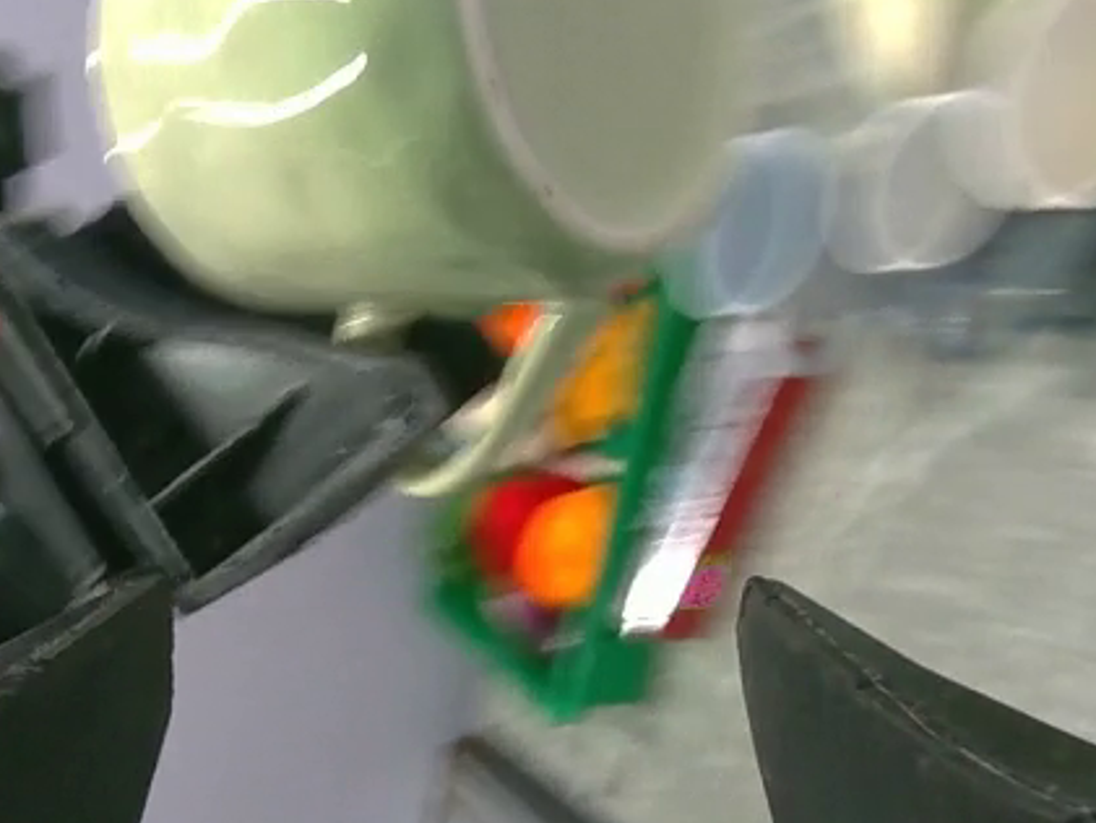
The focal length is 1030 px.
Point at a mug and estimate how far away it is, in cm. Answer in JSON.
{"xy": [404, 89], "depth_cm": 14.1}
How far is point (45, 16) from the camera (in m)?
0.702
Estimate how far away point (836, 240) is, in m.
0.443
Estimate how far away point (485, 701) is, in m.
0.874
